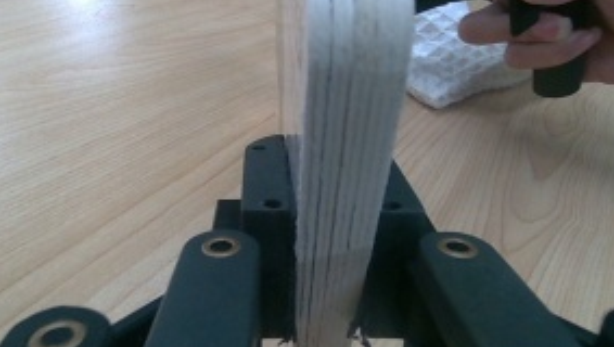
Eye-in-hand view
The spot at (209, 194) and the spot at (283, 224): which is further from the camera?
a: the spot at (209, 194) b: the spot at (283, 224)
a
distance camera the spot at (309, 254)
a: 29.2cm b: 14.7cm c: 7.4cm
c
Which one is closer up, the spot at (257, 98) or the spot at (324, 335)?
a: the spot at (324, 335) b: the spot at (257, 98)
a
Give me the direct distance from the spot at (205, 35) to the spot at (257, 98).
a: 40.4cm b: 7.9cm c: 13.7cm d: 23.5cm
b
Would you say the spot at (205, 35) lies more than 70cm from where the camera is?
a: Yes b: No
b
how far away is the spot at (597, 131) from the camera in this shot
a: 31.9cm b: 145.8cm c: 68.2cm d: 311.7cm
a
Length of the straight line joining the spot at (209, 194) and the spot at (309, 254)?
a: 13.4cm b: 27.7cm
a
